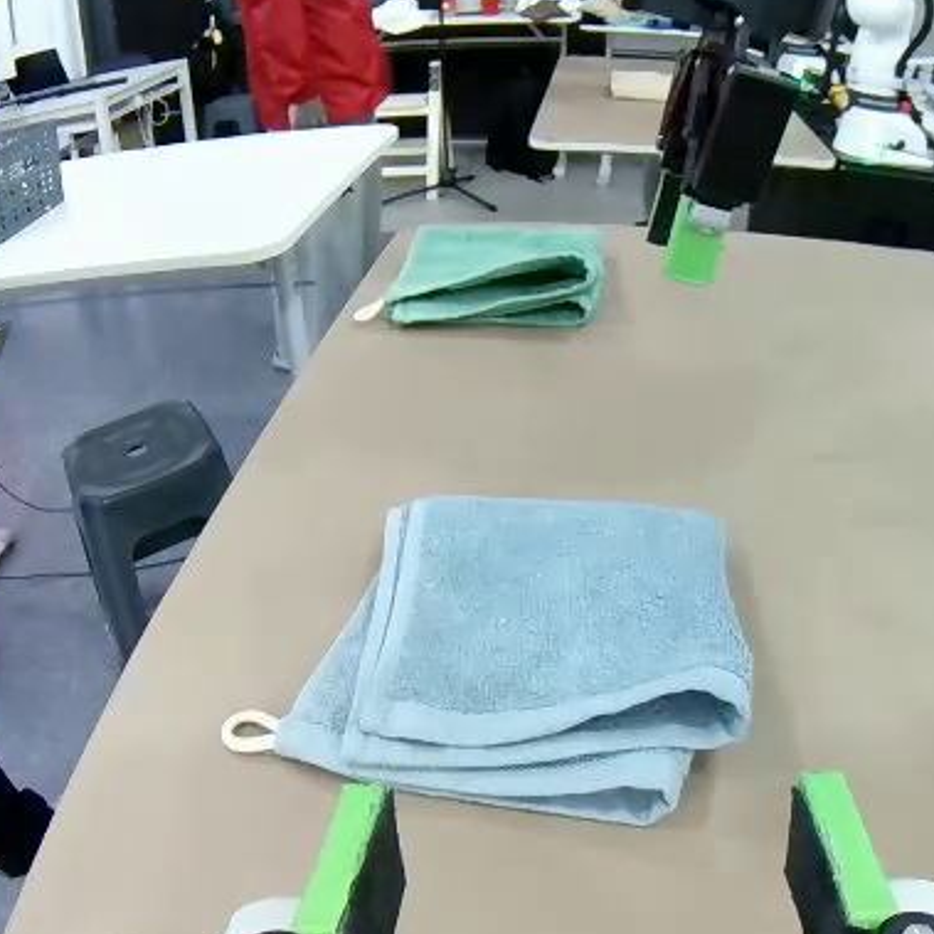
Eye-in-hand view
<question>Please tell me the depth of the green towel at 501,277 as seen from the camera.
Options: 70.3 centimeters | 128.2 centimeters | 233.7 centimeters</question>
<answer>70.3 centimeters</answer>
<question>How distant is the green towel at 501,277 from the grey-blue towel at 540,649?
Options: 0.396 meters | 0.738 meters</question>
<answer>0.396 meters</answer>
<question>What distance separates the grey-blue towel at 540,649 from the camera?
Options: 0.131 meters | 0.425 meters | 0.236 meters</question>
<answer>0.425 meters</answer>
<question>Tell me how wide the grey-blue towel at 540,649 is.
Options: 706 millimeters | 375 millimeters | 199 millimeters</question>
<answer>199 millimeters</answer>
